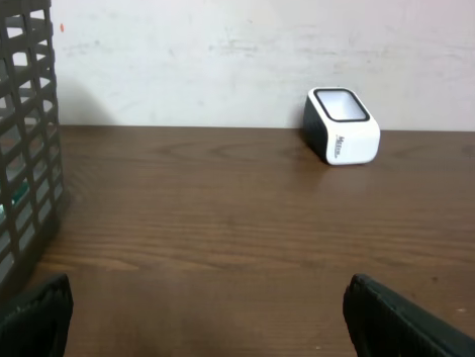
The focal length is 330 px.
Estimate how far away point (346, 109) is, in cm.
51.6
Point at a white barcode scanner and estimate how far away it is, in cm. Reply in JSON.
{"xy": [341, 129], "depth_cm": 48.1}
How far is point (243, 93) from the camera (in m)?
0.590
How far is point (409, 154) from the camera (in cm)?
55.4
